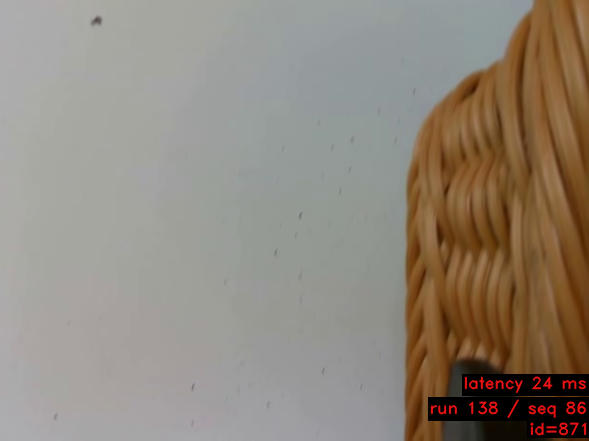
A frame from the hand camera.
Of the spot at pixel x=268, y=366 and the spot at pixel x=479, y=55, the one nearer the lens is the spot at pixel x=268, y=366.
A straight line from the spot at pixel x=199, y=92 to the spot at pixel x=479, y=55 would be 7.0 inches long.
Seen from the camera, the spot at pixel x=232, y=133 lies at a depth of 10.4 inches.
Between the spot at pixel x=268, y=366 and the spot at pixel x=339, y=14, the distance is 7.2 inches.
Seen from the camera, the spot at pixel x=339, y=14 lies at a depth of 12.0 inches.
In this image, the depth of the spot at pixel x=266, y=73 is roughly 11.0 inches.
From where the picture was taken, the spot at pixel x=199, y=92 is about 10.3 inches away.
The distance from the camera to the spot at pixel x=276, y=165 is 10.6 inches.
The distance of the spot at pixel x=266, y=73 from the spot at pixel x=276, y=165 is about 1.8 inches.
